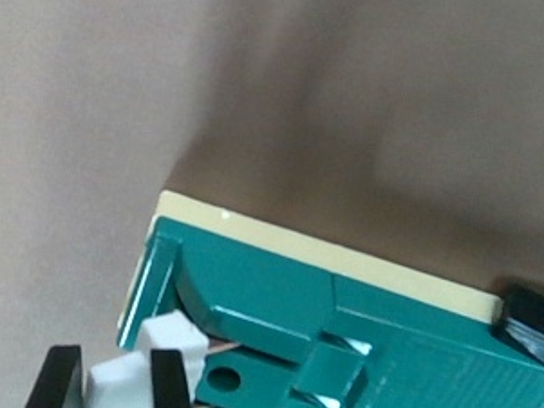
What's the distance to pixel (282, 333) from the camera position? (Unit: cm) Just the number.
17.5
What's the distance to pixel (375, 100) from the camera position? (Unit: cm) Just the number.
19.4
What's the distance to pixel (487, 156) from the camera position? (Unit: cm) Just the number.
20.2
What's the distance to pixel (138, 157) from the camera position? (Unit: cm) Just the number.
20.2
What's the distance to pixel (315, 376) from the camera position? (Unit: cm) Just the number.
19.7
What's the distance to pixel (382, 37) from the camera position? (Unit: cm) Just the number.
18.6
